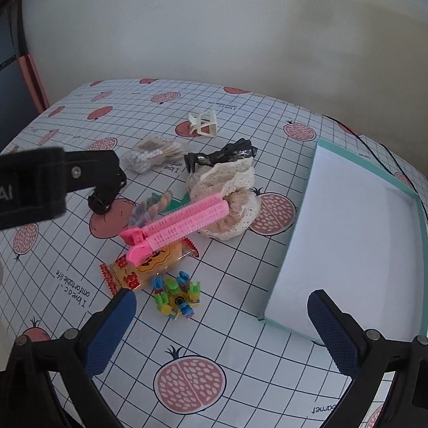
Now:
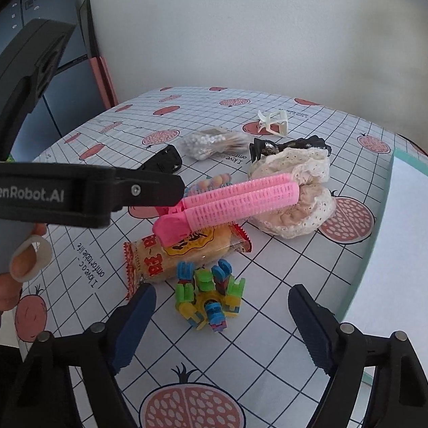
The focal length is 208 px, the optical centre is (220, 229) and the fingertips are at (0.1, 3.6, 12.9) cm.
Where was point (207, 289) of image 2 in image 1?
[176, 293]
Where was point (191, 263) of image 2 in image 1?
[160, 276]
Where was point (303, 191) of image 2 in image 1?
[232, 199]
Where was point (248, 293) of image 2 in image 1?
[203, 286]
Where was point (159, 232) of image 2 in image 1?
[131, 259]
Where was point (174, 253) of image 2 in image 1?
[145, 269]
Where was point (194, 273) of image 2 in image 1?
[164, 282]
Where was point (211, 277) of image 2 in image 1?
[177, 285]
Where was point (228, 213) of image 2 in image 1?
[178, 234]
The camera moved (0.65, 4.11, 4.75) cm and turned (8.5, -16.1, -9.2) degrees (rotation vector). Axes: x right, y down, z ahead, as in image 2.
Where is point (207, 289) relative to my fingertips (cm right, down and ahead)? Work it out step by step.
In image 1: (176, 293)
Lens distortion: small
With the camera's turn undone = (176, 293) rotated by (-8.5, 16.1, 9.2) degrees = (222, 323)
Shift in y = 323 - 289 = 34 px
Pixels from centre = 323 - 229 = 94 px
Depth = (focal length * move down - pixels from centre * move ahead) / shift = (208 * 4.11 - 94 * 4.75) / 34 = (854.88 - 446.5) / 34 = 408.38 / 34 = 12.0 cm
Right of the camera = (x - centre x) * depth / focal length = (207 - 220) * 12.0 / 208 = -0.8 cm
Down from the camera = (y - centre y) * depth / focal length = (289 - 229) * 12.0 / 208 = 3.5 cm
Offset = (right, down, depth) - fingertips = (-0.8, 3.5, 12.0) - (0.1, 3.6, 12.9) = (-0.9, -0.1, -0.9) cm
Between the fingers? yes
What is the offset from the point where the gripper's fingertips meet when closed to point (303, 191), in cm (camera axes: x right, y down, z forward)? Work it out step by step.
In image 1: (232, 199)
Lens distortion: small
With the camera's turn undone = (232, 199) rotated by (-8.5, 16.1, 9.2) degrees = (295, 237)
Shift in y = 237 - 191 = 46 px
Pixels from centre = 237 - 229 = 8 px
Depth = (focal length * move down - pixels from centre * move ahead) / shift = (208 * 4.11 - 8 * 4.75) / 46 = (854.88 - 38) / 46 = 816.88 / 46 = 17.8 cm
Right of the camera ~ 7.7 cm
Down from the camera ~ -3.6 cm
Offset = (right, down, depth) - fingertips = (7.7, -3.6, 17.8) - (0.1, 3.6, 12.9) = (7.6, -7.2, 4.9) cm
Between the fingers? no
